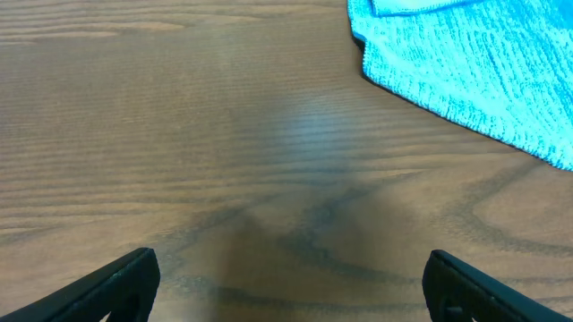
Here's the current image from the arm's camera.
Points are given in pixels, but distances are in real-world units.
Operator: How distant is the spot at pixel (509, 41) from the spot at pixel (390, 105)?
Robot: 14.3 centimeters.
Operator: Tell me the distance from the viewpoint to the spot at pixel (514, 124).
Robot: 22.6 centimeters.
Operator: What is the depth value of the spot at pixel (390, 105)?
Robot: 23.6 centimeters.
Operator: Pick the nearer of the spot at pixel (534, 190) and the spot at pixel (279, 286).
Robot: The spot at pixel (279, 286).
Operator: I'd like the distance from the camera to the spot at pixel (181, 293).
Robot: 17.4 centimeters.
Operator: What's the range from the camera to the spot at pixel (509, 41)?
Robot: 26.7 centimeters.
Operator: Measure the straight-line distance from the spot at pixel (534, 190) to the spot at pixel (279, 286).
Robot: 19.0 centimeters.
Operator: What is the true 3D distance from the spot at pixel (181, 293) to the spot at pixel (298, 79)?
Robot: 18.2 centimeters.
